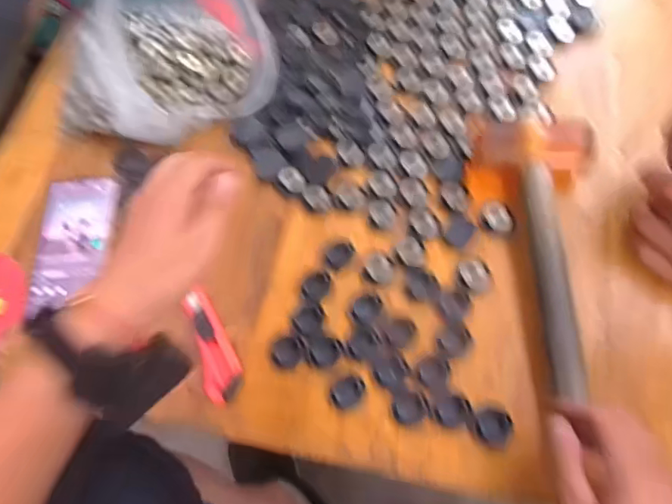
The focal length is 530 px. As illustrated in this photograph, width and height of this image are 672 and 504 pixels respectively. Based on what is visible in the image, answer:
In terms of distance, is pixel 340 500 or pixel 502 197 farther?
pixel 340 500

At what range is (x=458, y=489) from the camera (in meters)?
0.422

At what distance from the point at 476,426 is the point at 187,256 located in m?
0.276

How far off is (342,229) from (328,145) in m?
0.102

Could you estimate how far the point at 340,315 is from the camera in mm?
490

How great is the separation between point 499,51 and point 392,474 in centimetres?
47.3

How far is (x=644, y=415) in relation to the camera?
0.441 metres

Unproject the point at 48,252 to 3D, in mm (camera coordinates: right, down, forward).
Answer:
(-294, 0, 537)

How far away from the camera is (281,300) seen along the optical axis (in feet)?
1.643

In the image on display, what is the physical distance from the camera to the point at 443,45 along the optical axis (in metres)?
0.619

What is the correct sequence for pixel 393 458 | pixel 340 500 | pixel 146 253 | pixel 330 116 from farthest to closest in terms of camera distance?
pixel 340 500 → pixel 330 116 → pixel 393 458 → pixel 146 253

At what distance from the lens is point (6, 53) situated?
88.4 centimetres

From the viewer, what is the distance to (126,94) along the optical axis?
501 millimetres

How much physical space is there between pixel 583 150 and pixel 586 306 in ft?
0.501

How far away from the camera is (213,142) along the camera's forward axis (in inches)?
22.95

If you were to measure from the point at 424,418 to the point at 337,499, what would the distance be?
0.517 m

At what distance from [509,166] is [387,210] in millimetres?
131

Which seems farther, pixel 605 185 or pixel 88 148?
pixel 88 148

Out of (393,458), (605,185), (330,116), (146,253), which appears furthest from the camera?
(330,116)

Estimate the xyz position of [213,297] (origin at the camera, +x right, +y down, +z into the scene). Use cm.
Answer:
(-11.8, 4.3, 50.3)

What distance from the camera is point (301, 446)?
17.64 inches

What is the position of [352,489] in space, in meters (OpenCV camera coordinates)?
(0.027, 0.398, 0.882)
